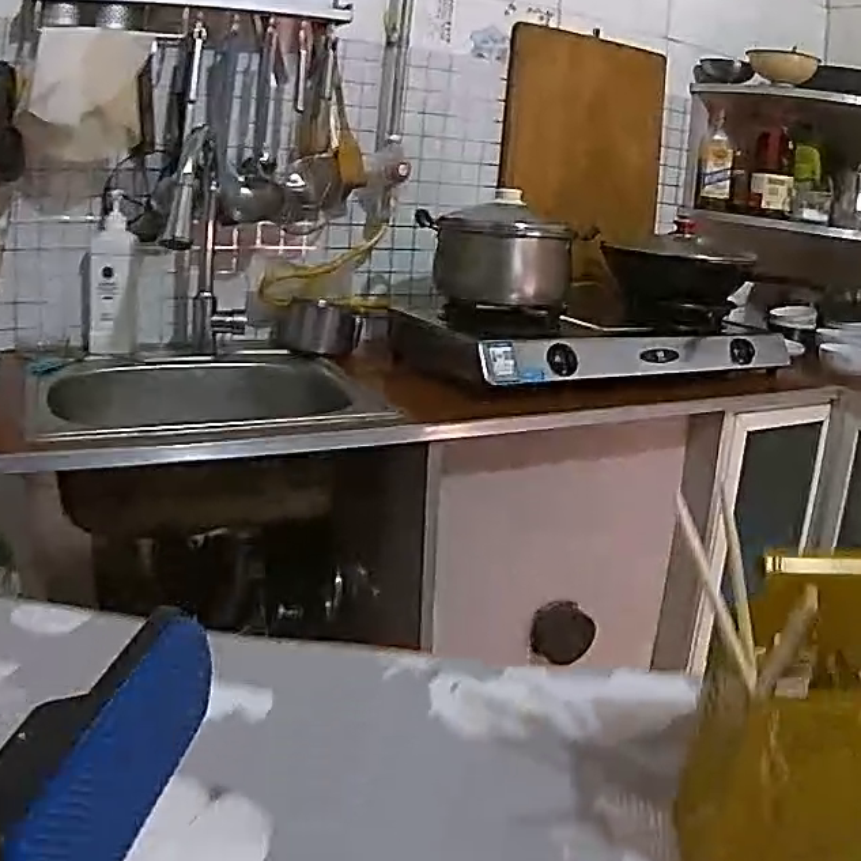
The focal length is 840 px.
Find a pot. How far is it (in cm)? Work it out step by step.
Location: (498, 252)
Endpoints: (437, 244), (570, 251)
Apparent size = √((570 − 437)² + (251 − 244)²) = 133 px
Actual size ≈ 22.8 cm
Distance = focal length × actual size / apparent size = 840 × 22.8 / 133 = 144.0 cm
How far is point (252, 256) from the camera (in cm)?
148.0
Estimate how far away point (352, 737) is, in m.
0.468
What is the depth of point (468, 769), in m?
0.453
